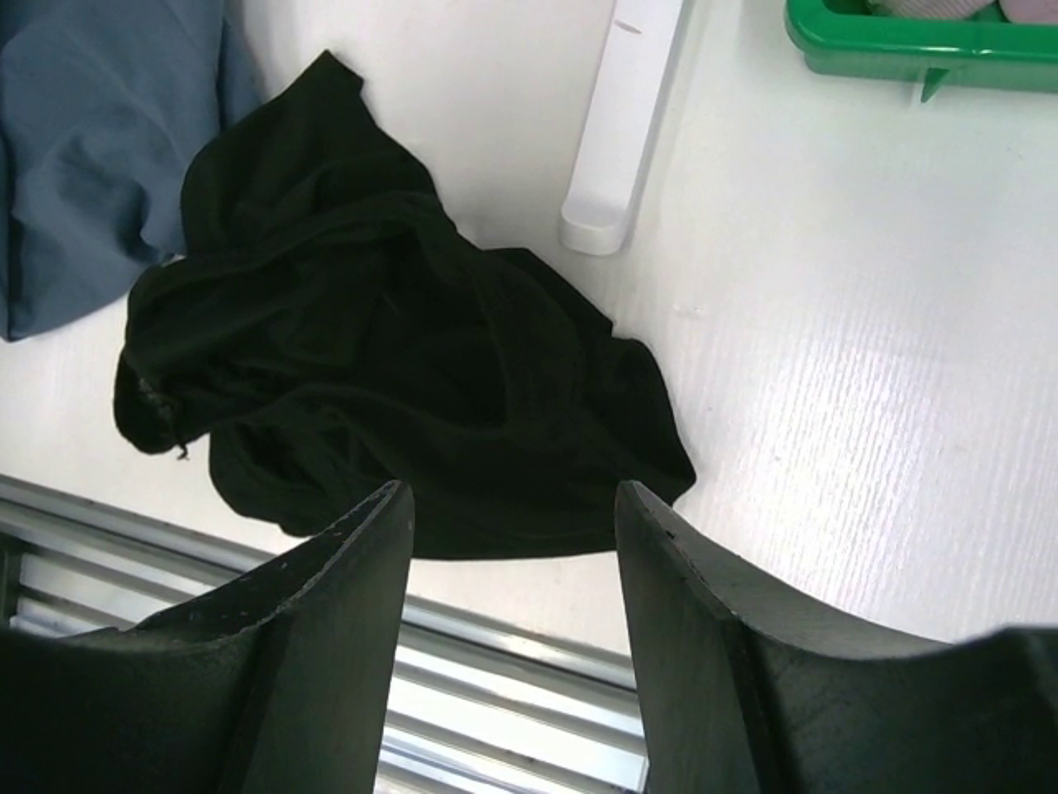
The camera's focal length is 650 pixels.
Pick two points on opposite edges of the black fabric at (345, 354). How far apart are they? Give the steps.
Actual size ≈ 25.6 cm
Edge pixels: (182, 201), (558, 554)
Size in pixels = √((558 − 182)² + (554 − 201)²) = 516 px
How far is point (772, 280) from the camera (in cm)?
29.4
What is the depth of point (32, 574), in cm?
41.9
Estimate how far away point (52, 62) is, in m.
0.331
